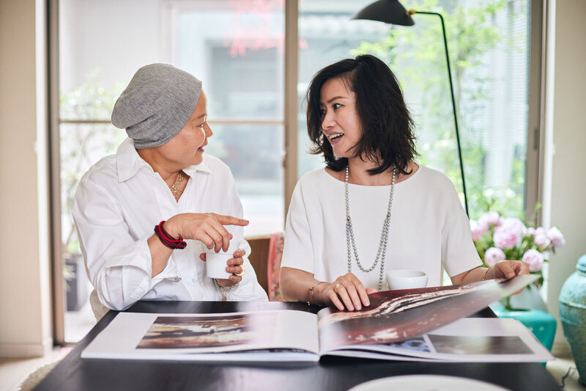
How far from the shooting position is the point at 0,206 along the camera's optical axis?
3082 millimetres

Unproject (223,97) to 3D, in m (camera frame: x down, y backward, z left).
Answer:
(-0.57, -3.23, 0.41)

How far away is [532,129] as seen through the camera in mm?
3170

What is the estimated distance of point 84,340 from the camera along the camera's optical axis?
36.8 inches

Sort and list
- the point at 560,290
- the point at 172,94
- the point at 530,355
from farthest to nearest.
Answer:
the point at 560,290, the point at 172,94, the point at 530,355

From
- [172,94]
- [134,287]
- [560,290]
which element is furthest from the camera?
[560,290]

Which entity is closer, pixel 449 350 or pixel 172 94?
pixel 449 350

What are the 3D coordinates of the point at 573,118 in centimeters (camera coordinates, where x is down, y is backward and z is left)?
(-43, -303, -155)

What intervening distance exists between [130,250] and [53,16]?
2.42 meters

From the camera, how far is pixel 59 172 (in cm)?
325

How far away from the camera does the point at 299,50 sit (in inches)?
126

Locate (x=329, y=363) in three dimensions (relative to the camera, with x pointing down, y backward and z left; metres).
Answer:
(0.26, -0.84, -0.06)

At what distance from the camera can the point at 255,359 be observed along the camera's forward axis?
2.80 ft

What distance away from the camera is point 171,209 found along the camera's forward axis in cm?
155

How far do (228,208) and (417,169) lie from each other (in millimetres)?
590

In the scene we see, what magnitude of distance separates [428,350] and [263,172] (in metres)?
2.46

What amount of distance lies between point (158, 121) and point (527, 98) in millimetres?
2453

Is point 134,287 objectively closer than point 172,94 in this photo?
Yes

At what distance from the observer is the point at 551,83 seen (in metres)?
3.04

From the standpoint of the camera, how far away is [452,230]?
156 cm

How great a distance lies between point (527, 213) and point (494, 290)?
8.10 feet

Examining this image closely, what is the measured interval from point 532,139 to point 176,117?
7.89ft

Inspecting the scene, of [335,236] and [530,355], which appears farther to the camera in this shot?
[335,236]
